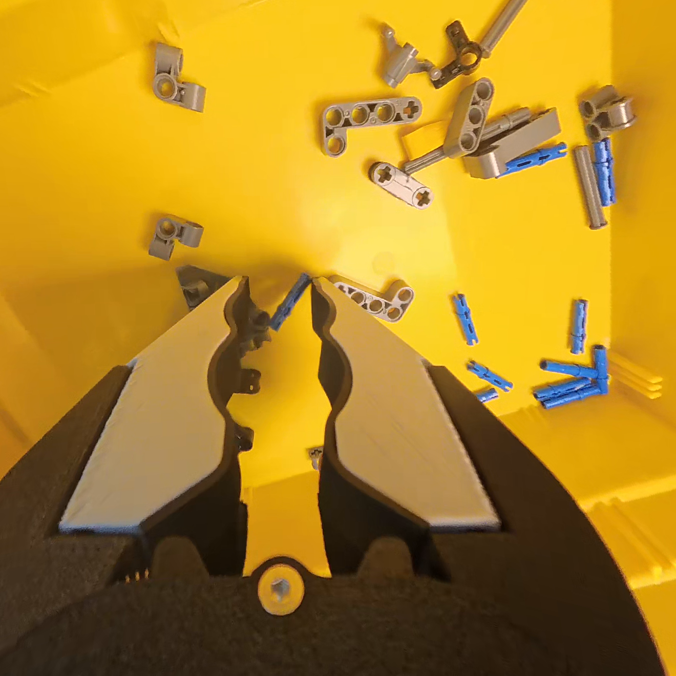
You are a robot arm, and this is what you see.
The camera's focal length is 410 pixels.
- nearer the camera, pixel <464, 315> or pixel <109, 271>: pixel <109, 271>
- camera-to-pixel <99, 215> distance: 5.3 inches
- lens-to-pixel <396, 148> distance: 5.6 inches
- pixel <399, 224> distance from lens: 6.1 inches
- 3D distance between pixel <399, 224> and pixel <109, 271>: 4.3 inches
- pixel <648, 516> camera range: 6.3 inches
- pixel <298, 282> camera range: 6.1 inches
